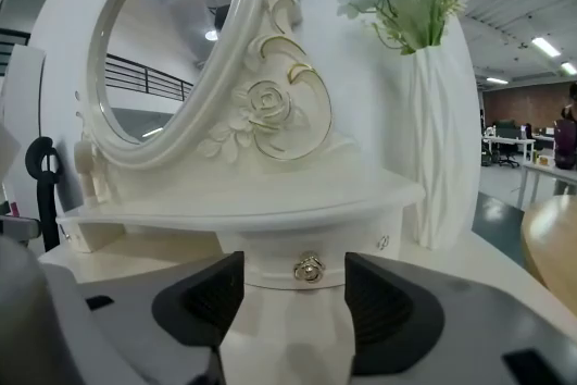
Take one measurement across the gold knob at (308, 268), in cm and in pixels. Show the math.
Actual size: about 2.4 cm
Edges: (293, 268), (322, 268)
Size in the image = 322 - 293 = 29 px
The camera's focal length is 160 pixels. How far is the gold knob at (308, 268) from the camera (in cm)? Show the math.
Distance from the camera = focal length * actual size / size in the image = 160 * 2.4 / 29 = 13.2 cm
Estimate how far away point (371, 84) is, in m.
0.23
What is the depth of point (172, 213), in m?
0.13
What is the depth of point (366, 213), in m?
0.11
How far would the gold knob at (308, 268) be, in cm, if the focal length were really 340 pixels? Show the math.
Distance from the camera = focal length * actual size / size in the image = 340 * 2.4 / 29 = 28.1 cm
